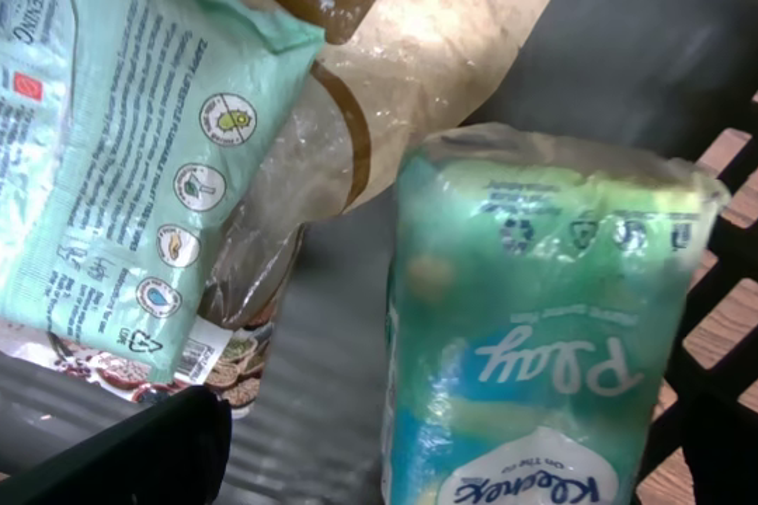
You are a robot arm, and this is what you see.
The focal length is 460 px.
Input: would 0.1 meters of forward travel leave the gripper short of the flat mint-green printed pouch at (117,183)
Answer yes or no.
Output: No.
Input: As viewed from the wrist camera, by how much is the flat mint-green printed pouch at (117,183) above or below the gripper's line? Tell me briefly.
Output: That's 0.031 meters up, gripper frame.
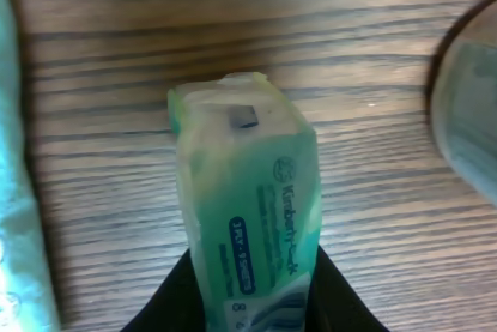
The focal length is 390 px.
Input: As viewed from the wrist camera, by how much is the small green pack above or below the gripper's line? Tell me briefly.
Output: That's 0.034 meters up, gripper frame.
